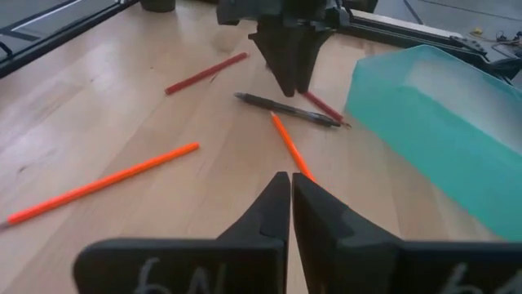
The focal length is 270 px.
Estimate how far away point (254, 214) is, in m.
0.07
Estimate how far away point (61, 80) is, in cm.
33.2
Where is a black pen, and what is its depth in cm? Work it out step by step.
Location: (262, 102)
Endpoints: (234, 94), (340, 125)
Size in the image = √((340 - 234)² + (125 - 94)²) = 110 px
True size ≈ 14.6 cm
Depth = focal length · true size / size in the image = 270 · 14.6 / 110 = 35.8 cm
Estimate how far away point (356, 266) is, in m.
0.05
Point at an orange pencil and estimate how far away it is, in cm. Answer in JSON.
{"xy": [75, 194], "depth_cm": 22.1}
